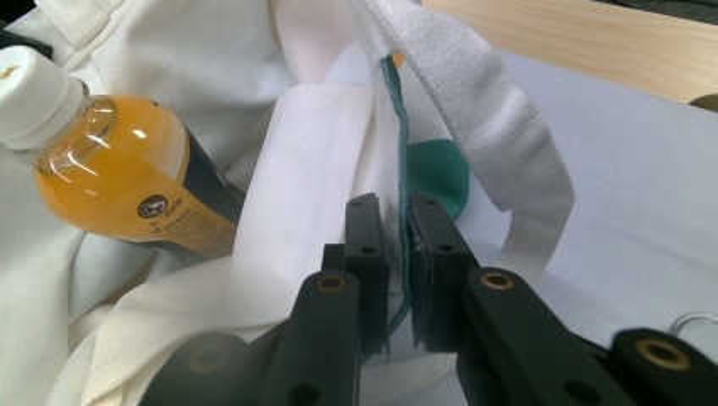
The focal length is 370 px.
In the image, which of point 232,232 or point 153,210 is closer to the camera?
point 153,210

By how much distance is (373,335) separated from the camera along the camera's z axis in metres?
0.081

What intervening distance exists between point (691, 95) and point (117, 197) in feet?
1.158

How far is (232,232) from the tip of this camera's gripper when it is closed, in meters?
0.113

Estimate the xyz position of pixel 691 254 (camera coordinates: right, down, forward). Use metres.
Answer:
(0.179, 0.027, 0.196)

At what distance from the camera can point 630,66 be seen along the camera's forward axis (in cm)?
27.7

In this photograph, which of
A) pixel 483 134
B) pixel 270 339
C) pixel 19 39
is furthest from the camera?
pixel 19 39

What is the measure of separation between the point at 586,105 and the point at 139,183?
27.0cm

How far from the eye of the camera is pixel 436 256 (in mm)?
77

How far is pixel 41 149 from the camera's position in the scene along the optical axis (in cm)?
12.0

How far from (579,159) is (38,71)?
0.268 m

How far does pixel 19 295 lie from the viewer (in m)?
0.192

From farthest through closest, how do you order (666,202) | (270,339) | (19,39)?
(666,202), (19,39), (270,339)

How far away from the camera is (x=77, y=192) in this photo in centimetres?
13.1

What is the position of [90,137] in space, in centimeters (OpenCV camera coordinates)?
(-9.3, -2.3, 12.6)

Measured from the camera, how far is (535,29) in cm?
31.2

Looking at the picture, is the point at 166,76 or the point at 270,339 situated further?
the point at 166,76

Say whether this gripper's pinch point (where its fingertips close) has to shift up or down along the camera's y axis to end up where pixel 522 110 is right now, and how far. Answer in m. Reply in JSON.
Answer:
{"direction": "up", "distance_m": 0.029}

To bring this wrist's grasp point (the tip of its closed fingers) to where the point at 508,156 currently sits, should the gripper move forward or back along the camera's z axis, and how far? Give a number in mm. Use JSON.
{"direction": "back", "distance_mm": 25}

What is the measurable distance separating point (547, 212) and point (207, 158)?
14.6 centimetres

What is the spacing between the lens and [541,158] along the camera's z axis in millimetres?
88

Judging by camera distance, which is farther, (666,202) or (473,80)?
(666,202)

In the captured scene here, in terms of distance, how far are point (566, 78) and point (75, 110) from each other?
288mm

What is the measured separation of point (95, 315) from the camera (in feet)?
0.681

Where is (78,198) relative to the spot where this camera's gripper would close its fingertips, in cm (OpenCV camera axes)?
(-11.0, -1.0, 2.0)

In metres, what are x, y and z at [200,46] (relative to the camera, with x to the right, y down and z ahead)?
(-0.078, -0.078, 0.182)

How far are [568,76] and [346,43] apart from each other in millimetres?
175
